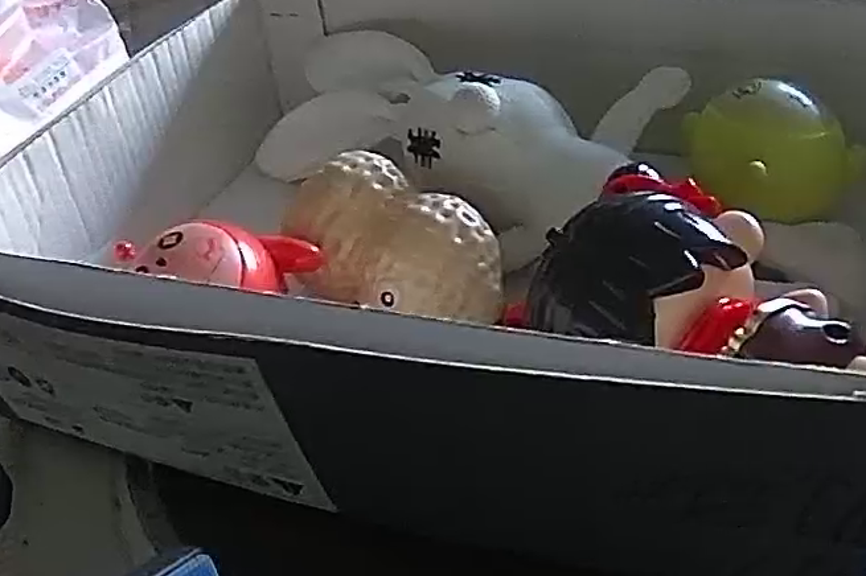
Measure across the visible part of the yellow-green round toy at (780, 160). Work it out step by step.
Physical span ≈ 5.1 cm
Endpoints: (709, 99), (837, 209)
Apparent span = √((837 − 709)² + (209 − 99)²) = 169 px
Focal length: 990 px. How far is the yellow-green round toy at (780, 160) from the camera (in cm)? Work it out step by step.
Depth = focal length × physical span ÷ apparent span = 990 × 5.1 ÷ 169 = 29.9 cm
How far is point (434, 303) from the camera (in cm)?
26.5
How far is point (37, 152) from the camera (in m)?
0.281
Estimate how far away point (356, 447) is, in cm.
20.7
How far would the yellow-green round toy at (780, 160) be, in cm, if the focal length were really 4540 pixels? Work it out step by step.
Depth = focal length × physical span ÷ apparent span = 4540 × 5.1 ÷ 169 = 137.0 cm
